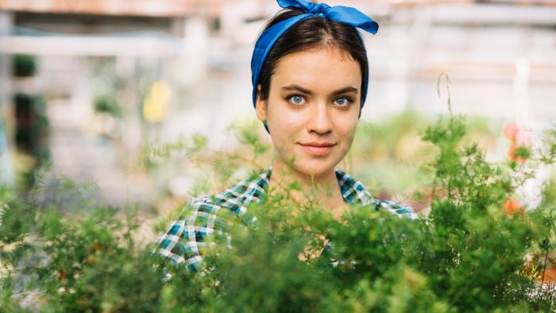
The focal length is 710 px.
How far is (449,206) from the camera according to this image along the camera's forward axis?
3.14 feet

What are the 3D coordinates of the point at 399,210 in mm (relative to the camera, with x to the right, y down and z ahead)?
(269, 120, 1560)

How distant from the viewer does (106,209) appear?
3.33 ft

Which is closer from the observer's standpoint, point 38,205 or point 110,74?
point 38,205

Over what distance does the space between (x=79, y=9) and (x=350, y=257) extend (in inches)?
273

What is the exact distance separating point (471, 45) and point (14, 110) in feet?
15.4

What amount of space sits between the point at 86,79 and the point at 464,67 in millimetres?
6944

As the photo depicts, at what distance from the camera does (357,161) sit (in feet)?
14.2

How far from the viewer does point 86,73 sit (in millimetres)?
11477

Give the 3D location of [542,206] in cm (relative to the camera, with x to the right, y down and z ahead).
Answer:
(37, 7, 98)

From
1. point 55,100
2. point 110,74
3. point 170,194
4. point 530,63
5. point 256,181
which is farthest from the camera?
point 55,100

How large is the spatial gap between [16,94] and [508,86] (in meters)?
5.04

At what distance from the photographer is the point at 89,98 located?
11062 millimetres

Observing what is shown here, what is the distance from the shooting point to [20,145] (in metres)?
7.22

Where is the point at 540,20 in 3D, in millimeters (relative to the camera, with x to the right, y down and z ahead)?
(2462, -1277, 6629)

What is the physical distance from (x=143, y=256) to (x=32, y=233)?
19 cm

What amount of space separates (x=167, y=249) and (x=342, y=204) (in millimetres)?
373

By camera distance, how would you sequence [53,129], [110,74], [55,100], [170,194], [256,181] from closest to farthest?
[256,181] < [170,194] < [53,129] < [110,74] < [55,100]

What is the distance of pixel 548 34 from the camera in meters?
6.79

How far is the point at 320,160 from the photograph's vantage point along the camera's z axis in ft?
4.40

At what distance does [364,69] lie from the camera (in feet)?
4.70

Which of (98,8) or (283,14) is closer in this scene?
(283,14)
